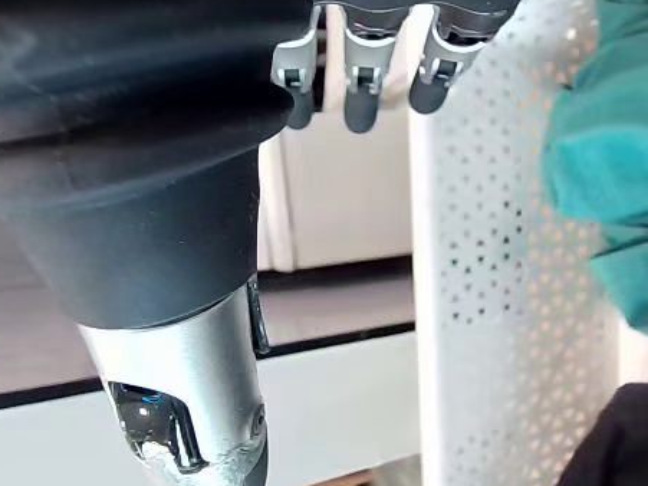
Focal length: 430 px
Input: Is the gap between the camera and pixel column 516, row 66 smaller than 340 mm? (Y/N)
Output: Y
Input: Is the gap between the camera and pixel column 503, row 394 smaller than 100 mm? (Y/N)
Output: N
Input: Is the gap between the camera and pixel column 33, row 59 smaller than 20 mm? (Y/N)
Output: N
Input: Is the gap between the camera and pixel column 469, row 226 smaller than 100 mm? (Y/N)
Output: N
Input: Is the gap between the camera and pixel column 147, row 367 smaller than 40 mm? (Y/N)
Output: N
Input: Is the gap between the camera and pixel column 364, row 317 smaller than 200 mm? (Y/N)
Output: N
